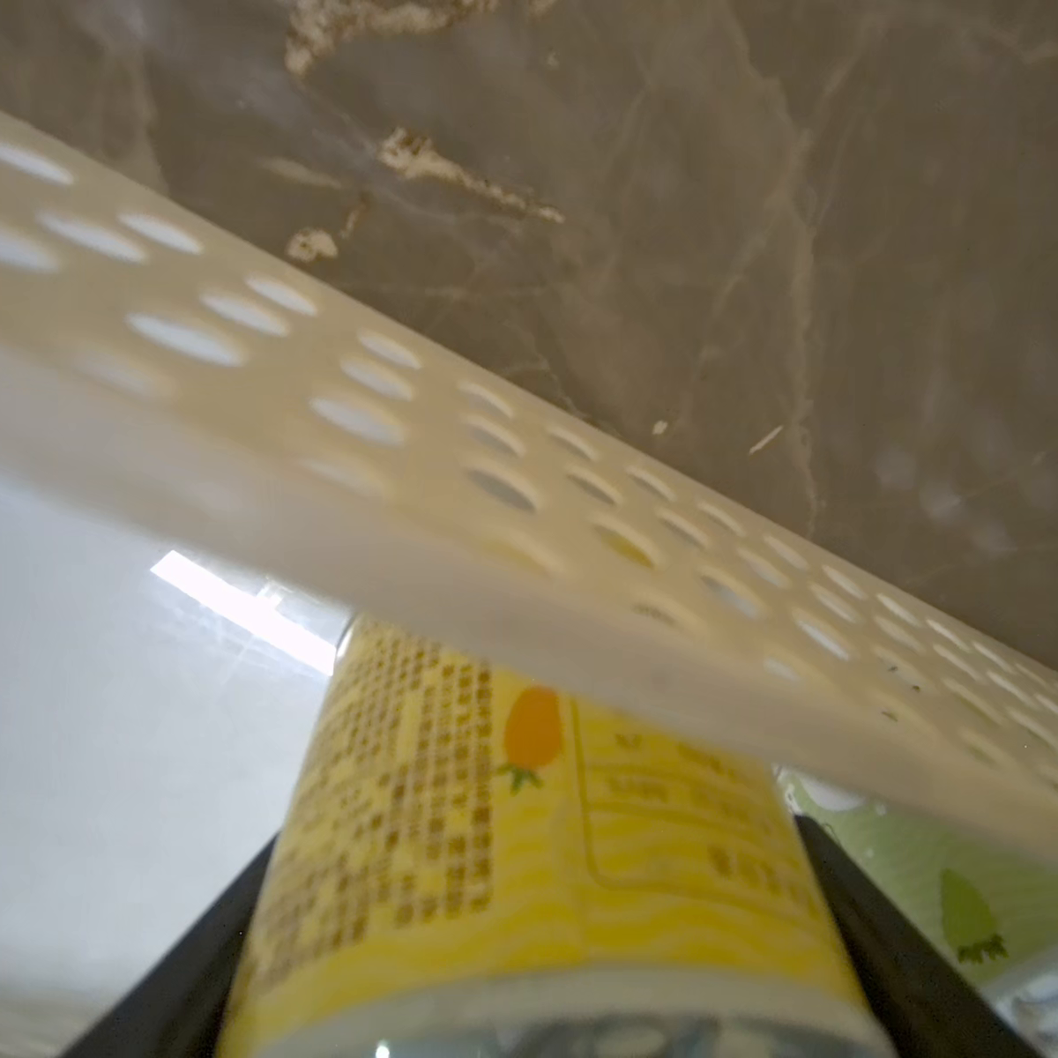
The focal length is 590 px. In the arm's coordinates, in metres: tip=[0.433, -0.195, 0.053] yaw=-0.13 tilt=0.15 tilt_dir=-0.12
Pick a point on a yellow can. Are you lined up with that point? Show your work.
Yellow can: pixel (540, 879)
Going straight down, the gripper lands at: (513, 655)
Gap right in the picture: about -0.004 m
Gap up in the picture: about 0.039 m, after correcting for the viewing angle (in raw pixels, the point is below the landing spot)
Picture right, in the arm's axes = (cos(yaw), sin(yaw)) = (cos(-0.13), sin(-0.13)) = (0.992, -0.130)
Picture up, in the arm's axes = (-sin(yaw), cos(yaw)) = (0.130, 0.992)
Move = gap right * picture right + gap up * picture up = -0.004 * (0.992, -0.130) + 0.039 * (0.130, 0.992) = (0.001, 0.039) m
Goal = tip + move = (0.433, -0.195) + (0.001, 0.039) = (0.434, -0.156) m
Length of the move = sqrt(0.001^2 + 0.039^2) = 0.039 m
Lined up (within 0.02 m)? 0.039 >= 0.02, so no
